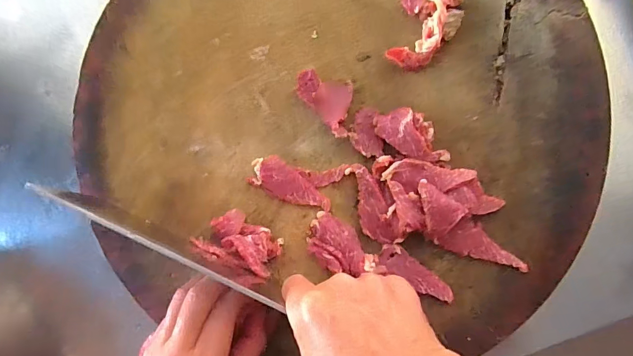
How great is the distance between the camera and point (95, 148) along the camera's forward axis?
1.077ft

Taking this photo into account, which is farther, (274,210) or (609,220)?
(609,220)

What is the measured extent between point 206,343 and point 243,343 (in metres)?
0.043

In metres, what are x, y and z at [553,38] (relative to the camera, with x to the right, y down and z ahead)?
(0.191, -0.112, 0.303)

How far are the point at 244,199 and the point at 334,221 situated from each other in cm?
8.1

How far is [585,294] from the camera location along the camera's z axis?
510mm

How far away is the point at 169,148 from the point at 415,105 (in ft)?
0.710

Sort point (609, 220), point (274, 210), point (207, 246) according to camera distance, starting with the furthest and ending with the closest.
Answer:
point (609, 220) > point (274, 210) > point (207, 246)

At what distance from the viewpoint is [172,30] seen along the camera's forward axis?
32.9 centimetres

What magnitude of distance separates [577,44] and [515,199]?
133mm

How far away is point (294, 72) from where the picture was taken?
1.079ft

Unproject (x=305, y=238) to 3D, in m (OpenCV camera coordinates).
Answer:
(-0.010, 0.052, 0.322)

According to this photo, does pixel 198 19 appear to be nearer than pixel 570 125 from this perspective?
No

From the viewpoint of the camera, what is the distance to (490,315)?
0.300m

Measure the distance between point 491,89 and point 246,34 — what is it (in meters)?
0.214

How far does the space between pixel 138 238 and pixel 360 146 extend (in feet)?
0.600

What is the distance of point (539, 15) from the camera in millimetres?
306

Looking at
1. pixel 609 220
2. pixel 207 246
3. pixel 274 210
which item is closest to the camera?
pixel 207 246

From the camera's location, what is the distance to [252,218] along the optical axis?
12.93 inches

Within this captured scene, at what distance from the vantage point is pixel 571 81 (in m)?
0.302

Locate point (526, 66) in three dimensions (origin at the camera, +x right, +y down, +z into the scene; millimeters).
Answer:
(172, -91, 307)

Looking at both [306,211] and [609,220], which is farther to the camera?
[609,220]

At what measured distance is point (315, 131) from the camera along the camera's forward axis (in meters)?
0.328
